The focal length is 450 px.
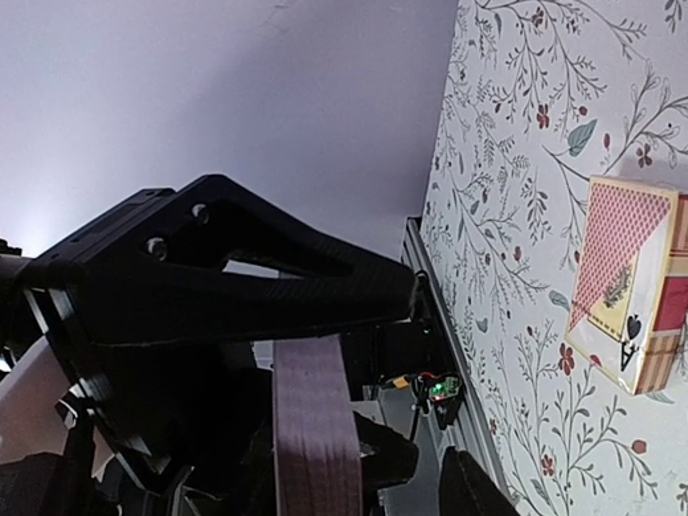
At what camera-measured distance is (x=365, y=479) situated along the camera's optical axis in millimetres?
129

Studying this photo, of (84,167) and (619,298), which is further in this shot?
(84,167)

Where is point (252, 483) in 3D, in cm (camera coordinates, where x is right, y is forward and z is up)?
(-1.8, 7.9, -4.4)

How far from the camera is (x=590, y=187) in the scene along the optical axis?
20.2 centimetres

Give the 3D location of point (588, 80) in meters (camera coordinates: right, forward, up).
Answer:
(0.143, 0.224, 0.104)

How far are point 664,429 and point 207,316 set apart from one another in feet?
0.656

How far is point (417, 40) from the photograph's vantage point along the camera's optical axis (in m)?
0.521

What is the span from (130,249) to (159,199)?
0.119ft

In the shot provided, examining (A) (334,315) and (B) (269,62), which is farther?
(B) (269,62)

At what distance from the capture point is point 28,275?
10.4 cm

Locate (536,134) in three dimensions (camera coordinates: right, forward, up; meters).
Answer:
(0.136, 0.292, 0.087)

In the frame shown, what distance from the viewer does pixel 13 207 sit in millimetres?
610

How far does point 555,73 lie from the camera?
26.1 centimetres

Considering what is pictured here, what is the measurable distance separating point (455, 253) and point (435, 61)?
0.854 feet

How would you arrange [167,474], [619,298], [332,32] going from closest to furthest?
[167,474], [619,298], [332,32]

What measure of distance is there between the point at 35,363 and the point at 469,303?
0.381 m

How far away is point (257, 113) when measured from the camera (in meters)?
0.568

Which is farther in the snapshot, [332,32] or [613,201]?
[332,32]

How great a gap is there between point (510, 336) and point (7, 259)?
33.6 centimetres

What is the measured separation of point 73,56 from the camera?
48.8 cm

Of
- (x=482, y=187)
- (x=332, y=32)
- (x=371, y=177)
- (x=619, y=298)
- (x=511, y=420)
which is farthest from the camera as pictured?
(x=371, y=177)

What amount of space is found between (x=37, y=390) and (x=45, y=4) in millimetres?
580

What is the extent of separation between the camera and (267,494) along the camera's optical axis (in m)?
0.079
